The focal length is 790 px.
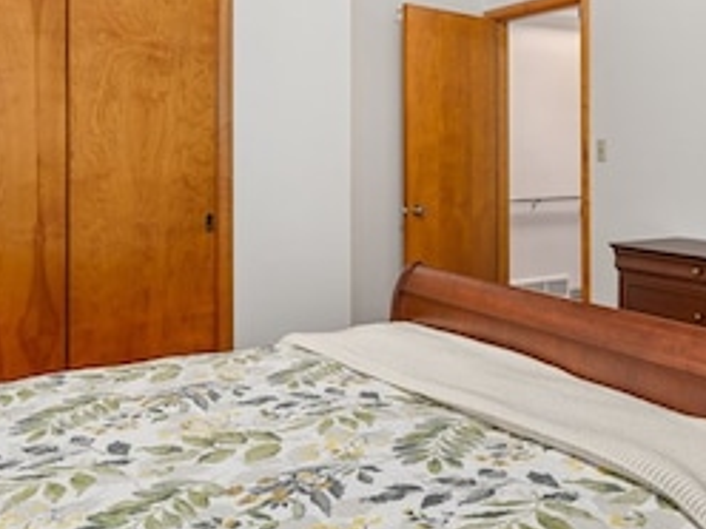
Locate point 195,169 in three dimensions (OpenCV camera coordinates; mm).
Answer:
(-696, -447, 3584)

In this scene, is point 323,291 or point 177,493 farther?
point 323,291

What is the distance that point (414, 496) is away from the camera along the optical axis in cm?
133

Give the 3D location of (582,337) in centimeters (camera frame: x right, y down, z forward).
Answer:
(56, 17, 193)

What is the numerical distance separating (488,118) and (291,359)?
2.89 m

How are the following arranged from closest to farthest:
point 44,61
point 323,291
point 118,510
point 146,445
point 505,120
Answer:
point 118,510 → point 146,445 → point 44,61 → point 323,291 → point 505,120

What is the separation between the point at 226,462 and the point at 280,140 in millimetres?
2367

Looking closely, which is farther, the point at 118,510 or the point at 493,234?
the point at 493,234

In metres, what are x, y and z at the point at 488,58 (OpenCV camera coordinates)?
(0.84, -1.27, 4.63)

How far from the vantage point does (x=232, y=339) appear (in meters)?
3.70

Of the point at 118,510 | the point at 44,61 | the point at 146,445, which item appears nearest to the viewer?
the point at 118,510

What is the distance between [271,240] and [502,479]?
8.23 feet

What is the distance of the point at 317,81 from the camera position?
3.74 meters

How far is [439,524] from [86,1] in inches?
111

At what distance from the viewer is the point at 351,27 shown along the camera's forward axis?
164 inches

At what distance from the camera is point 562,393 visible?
1.72 m

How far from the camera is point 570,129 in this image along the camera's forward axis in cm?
584

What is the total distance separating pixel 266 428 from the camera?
66.9 inches

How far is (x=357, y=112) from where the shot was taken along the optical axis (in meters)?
4.36

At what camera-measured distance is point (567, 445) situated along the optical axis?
1.44 metres

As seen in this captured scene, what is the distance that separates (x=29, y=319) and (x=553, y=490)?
2.61 meters

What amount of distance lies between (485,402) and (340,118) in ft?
7.72

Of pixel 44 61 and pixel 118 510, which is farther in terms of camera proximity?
pixel 44 61
